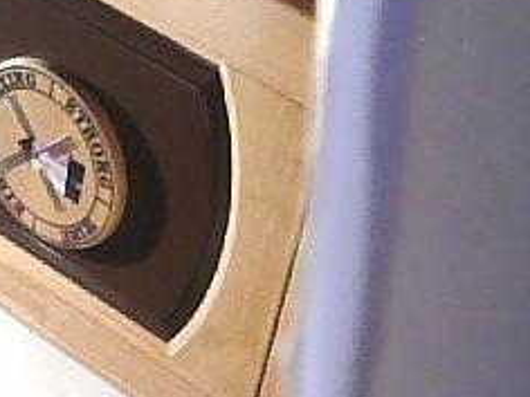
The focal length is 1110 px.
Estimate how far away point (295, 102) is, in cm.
74.9
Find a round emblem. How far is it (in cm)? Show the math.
Location: (50, 151)
Edges: (5, 60), (96, 243)
Size in pixels = √((96 − 5)² + (243 − 60)²) = 204 px
Real size ≈ 15.7 cm
Distance = focal length × real size ÷ size in pixels = 1110 × 15.7 ÷ 204 = 85.4 cm
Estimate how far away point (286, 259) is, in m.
0.83
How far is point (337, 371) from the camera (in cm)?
19.2
